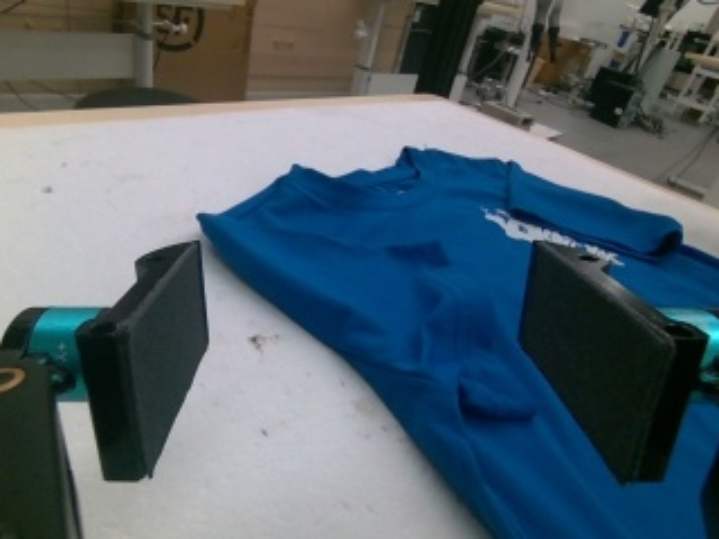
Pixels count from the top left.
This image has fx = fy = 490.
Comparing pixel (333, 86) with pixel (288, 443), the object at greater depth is pixel (333, 86).
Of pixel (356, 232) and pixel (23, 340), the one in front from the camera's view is pixel (23, 340).
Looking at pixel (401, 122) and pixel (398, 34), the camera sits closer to pixel (401, 122).
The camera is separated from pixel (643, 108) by 4149 mm.
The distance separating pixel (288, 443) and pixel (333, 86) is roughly 3015 mm.
